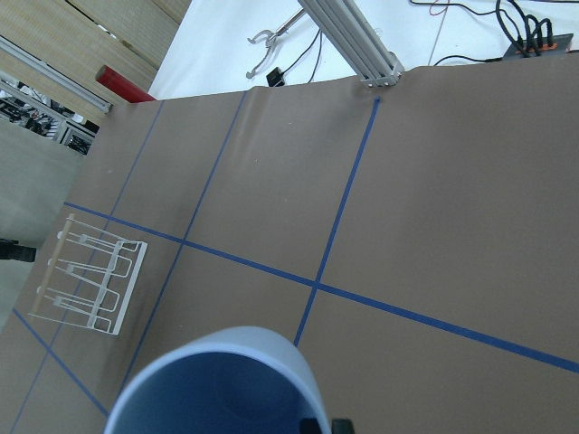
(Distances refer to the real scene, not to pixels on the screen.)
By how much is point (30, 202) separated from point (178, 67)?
3.230 feet

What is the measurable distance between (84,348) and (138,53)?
1488 millimetres

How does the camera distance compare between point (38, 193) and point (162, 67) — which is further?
point (38, 193)

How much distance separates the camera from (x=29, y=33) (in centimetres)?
167.6

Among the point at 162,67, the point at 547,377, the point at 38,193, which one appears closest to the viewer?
the point at 547,377

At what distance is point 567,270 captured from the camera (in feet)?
1.534

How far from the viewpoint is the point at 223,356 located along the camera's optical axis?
234 mm

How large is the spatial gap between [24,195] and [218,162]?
4.577 ft

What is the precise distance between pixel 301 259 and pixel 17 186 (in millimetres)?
1722

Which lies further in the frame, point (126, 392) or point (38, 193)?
point (38, 193)

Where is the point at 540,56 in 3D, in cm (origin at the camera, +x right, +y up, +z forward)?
(38.8, 24.6, 64.2)

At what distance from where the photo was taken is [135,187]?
3.936 ft

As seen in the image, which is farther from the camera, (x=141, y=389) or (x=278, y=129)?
(x=278, y=129)

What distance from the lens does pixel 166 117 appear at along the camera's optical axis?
1.248 m

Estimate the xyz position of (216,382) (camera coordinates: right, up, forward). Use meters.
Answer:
(-0.040, -0.093, 0.232)

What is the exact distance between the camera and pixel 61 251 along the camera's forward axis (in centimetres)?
135.4

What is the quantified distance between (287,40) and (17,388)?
4.125ft

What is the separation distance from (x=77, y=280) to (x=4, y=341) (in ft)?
1.390

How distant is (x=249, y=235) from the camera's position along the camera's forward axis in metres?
0.820

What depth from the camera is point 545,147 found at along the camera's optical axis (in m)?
0.533

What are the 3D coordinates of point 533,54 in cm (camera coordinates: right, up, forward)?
(38.1, 25.2, 65.1)

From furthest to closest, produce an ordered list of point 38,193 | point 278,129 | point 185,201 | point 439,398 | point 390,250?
point 38,193 → point 185,201 → point 278,129 → point 390,250 → point 439,398

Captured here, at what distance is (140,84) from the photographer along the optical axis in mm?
1995
